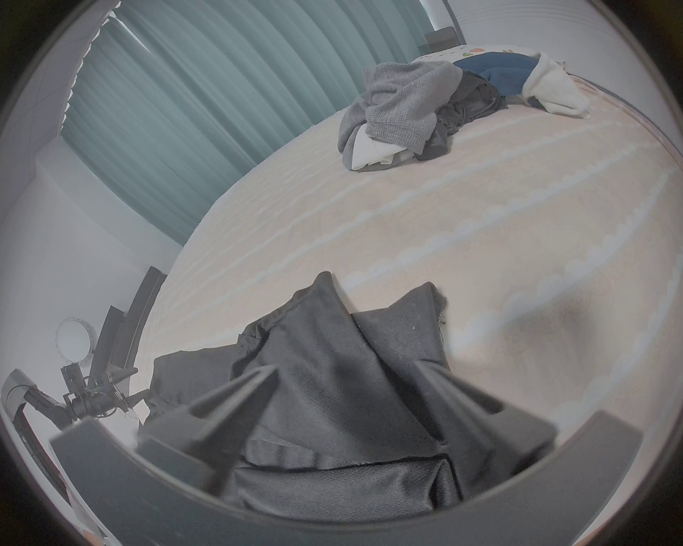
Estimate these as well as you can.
measured depth of pixel (258, 247) = 31 centimeters.
pixel (231, 193) distance from viewpoint = 95 centimeters.
more distant of pixel (189, 191) / pixel (449, 330) = Pixel (189, 191).
pixel (387, 197)-pixel (384, 347) closer to camera = Pixel (384, 347).
pixel (476, 364) depth estimate = 9 centimeters.
